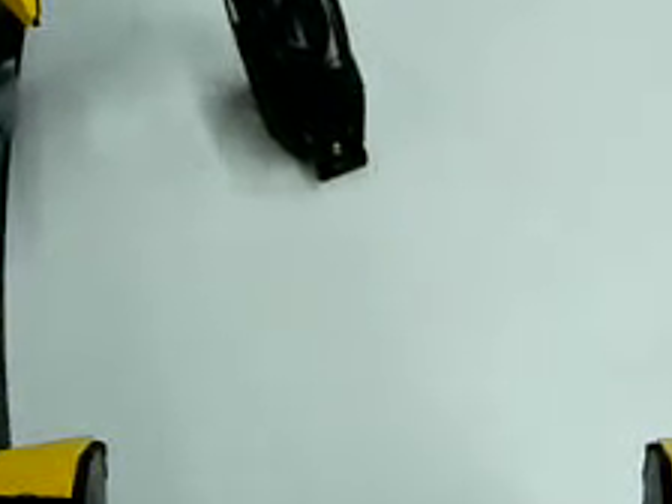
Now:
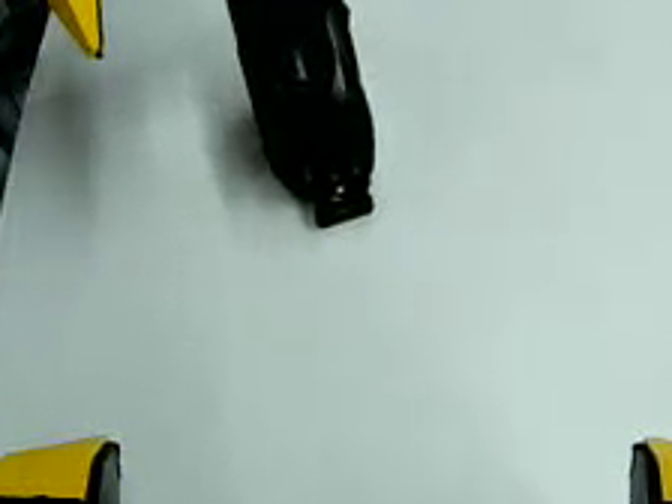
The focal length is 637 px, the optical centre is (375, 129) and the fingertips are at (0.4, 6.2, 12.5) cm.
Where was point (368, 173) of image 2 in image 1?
[360, 136]
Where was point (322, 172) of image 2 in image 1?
[320, 133]
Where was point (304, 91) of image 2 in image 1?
[302, 58]
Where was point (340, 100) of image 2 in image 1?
[334, 67]
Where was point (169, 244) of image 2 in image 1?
[177, 212]
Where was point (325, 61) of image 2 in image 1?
[320, 30]
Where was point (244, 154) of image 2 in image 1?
[240, 128]
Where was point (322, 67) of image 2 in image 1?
[318, 35]
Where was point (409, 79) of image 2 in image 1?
[387, 60]
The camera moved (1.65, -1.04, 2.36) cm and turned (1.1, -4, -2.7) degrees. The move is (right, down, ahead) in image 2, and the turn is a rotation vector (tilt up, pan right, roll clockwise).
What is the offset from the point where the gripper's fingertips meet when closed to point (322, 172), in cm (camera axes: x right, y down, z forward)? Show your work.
Match in image 1: (320, 133)
Lens distortion: small
Corrected for the turn = (320, 133) rotated by (-1.1, 4, 2.7) degrees = (364, 144)
Disparity in x = 364 - 322 = 42 px
Pixels from centre = 364 - 375 = -11 px
Depth = (focal length * move right - pixels from centre * move ahead) / disparity = (637 * 1.65 - (-11) * 2.36) / 42 = (1051.05 - (-25.96)) / 42 = 1077.01 / 42 = 25.6 cm
Right of the camera = (x - centre x) * depth / focal length = (322 - 375) * 25.6 / 637 = -2.1 cm
Down from the camera = (y - centre y) * depth / focal length = (172 - 129) * 25.6 / 637 = 1.7 cm
From the fingertips = (right, down, depth) - fingertips = (-2.1, 1.7, 25.6) - (0.4, 6.2, 12.5) = (-2.5, -4.5, 13.1) cm
Between the fingers? no
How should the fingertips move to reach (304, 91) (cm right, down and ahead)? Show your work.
Match in image 1: (302, 58)
Lens distortion: small
Corrected for the turn = (302, 58) rotated by (-1.1, 4, 2.7) degrees = (350, 68)
Disparity in x = 350 - 304 = 46 px
Pixels from centre = 350 - 375 = -25 px
Depth = (focal length * move right - pixels from centre * move ahead) / disparity = (637 * 1.65 - (-25) * 2.36) / 46 = (1051.05 - (-59)) / 46 = 1110.05 / 46 = 24.1 cm
Right of the camera = (x - centre x) * depth / focal length = (304 - 375) * 24.1 / 637 = -2.7 cm
Down from the camera = (y - centre y) * depth / focal length = (91 - 129) * 24.1 / 637 = -1.4 cm
From the fingertips = (right, down, depth) - fingertips = (-2.7, -1.4, 24.1) - (0.4, 6.2, 12.5) = (-3.1, -7.6, 11.6) cm
Between the fingers? no
